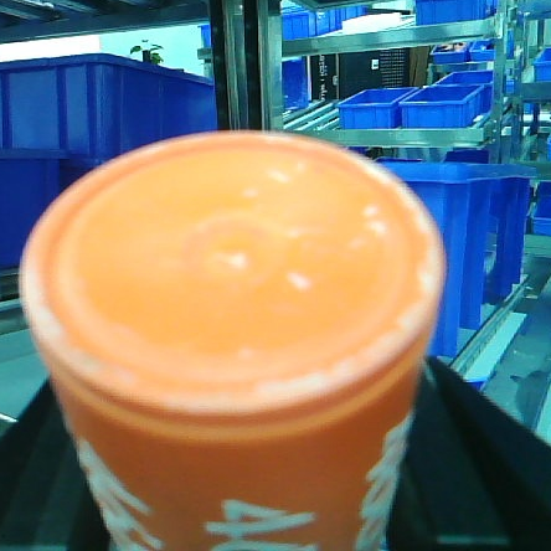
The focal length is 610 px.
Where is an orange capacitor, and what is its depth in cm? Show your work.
Location: (238, 278)
Endpoints: (35, 341), (430, 341)
Size in the image = 430 − 35 = 395 px
Actual size ≈ 4.6 cm
Distance from the camera = focal length × actual size ÷ size in the image = 610 × 4.6 ÷ 395 = 7.1 cm
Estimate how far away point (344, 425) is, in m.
0.068
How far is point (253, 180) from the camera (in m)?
0.085
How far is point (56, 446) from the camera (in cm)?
8.9
